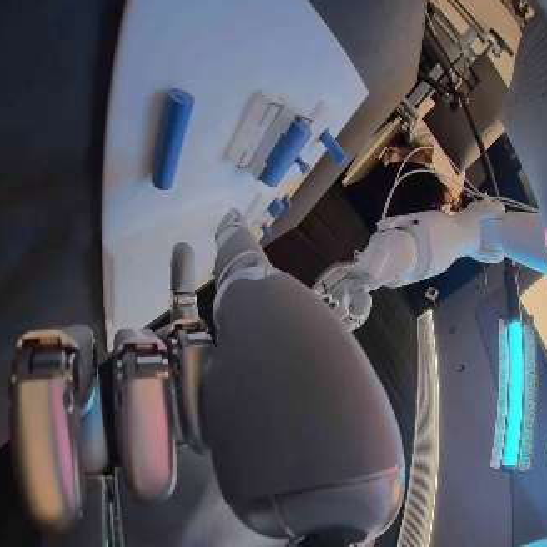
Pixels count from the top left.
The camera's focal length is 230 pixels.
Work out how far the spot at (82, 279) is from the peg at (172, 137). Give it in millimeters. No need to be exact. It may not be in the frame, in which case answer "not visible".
Approximately 116mm.
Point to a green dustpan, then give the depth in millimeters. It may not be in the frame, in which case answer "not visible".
not visible
